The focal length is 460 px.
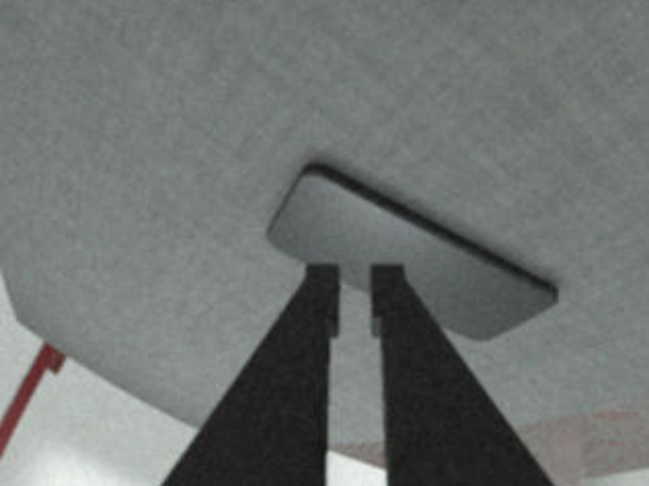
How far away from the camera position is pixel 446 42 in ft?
0.450

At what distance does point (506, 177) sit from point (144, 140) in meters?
0.179

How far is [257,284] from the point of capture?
0.309 meters

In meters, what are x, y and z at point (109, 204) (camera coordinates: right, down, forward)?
(-0.148, -0.023, 0.293)

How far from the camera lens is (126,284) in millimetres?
399

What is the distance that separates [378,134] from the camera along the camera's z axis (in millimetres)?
178

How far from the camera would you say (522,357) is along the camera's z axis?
292 mm

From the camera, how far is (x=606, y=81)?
0.127m

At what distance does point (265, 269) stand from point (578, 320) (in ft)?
0.636

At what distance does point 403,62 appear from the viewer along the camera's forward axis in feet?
0.487

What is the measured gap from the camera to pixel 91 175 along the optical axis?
27.3cm

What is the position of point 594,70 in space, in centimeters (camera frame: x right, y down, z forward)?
(9.0, -5.5, 12.6)
